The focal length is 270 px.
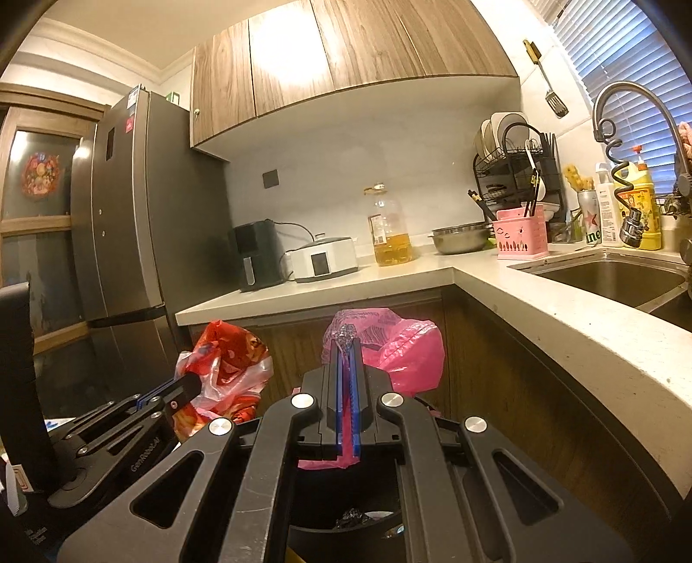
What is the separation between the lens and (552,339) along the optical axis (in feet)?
0.698

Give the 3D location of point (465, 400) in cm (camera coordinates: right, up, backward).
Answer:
(37.9, -36.5, -71.8)

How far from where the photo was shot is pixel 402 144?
119.5 centimetres

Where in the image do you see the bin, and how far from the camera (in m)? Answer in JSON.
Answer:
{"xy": [346, 511], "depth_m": 0.354}

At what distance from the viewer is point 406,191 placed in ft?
4.040

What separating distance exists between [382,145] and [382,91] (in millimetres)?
327

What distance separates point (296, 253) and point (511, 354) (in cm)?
86.3

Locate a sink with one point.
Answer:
(606,277)

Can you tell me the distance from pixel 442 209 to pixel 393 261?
16.59 inches

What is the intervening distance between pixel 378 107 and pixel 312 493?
139.3 centimetres

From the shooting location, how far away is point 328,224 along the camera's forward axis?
4.289ft

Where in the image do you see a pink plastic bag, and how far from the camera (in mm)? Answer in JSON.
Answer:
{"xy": [402, 351], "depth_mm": 130}

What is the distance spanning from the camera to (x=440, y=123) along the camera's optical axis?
1.138 meters

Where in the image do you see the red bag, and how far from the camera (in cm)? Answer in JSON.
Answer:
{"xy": [225, 368], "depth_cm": 17.1}

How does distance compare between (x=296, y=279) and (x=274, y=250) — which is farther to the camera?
(x=274, y=250)

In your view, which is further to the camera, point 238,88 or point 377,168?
point 377,168

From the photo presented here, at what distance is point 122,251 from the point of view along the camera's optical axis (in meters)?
0.747

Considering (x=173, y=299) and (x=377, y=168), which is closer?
(x=173, y=299)

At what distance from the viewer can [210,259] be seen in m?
1.162

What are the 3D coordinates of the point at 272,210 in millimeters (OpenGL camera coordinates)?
(-382, 388, -1346)

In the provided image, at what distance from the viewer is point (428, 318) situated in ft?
2.457
